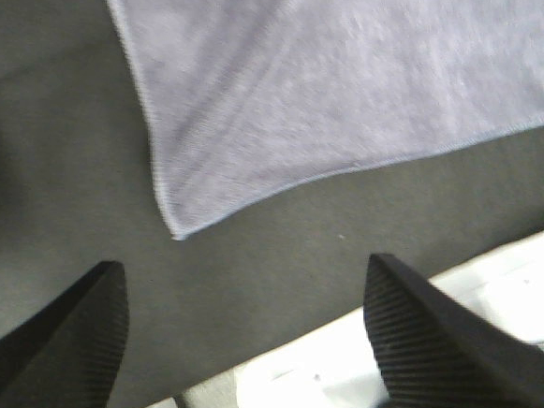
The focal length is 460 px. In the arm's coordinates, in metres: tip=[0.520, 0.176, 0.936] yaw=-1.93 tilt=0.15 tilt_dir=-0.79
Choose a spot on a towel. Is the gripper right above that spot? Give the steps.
Towel: pixel (338, 78)
Where the gripper would land: (219, 149)
Error right in the picture ≈ 0.081 m
Error up in the picture ≈ 0.050 m
Picture right, in the arm's axes = (cos(yaw), sin(yaw)) = (cos(-1.93), sin(-1.93)) = (-0.352, -0.936)
Picture up, in the arm's axes = (-sin(yaw), cos(yaw)) = (0.936, -0.352)
Move = error right · picture right + error up · picture up = 0.081 · (-0.352, -0.936) + 0.050 · (0.936, -0.352) = (0.018, -0.093) m
Target = tip + move = (0.520, 0.176) + (0.018, -0.093) = (0.538, 0.083) m
Length of the move = √(0.018² + (-0.093)²) = 0.095 m
Lined up (within 0.02 m)? 0.095 ≥ 0.02, so no
